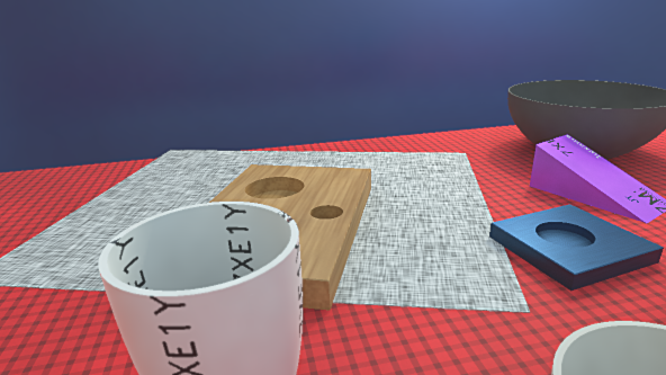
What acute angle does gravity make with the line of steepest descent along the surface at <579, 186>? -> Roughly 0°
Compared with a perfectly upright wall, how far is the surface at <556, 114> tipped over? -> Roughly 7°
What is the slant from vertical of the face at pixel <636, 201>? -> Roughly 68°
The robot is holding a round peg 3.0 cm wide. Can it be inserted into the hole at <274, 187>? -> Yes
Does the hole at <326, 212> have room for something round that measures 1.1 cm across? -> Yes
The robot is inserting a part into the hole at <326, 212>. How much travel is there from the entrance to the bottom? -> Roughly 1.0 cm
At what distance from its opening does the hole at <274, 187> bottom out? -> Roughly 1.2 cm
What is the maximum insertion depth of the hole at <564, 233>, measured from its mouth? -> Roughly 0.6 cm
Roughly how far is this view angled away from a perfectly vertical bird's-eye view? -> Roughly 68°
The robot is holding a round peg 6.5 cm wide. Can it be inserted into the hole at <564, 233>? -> No
